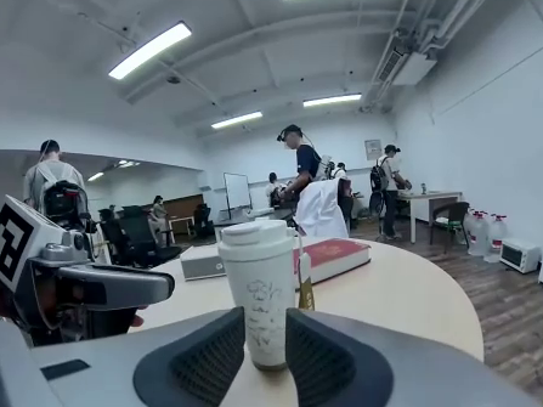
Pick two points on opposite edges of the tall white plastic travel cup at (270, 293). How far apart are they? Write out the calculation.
True span ≈ 6.9 cm
Edges: (232, 294), (294, 293)
Span in pixels = √((294 - 232)² + (294 - 293)²) = 62 px
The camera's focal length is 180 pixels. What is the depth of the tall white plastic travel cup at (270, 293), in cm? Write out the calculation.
Distance from the camera = focal length · true span / span in pixels = 180 · 6.9 / 62 = 20.0 cm
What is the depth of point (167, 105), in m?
3.738
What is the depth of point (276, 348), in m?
0.198
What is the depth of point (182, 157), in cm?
489.8
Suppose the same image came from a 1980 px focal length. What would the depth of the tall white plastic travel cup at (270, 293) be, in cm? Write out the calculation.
Distance from the camera = focal length · true span / span in pixels = 1980 · 6.9 / 62 = 220.4 cm
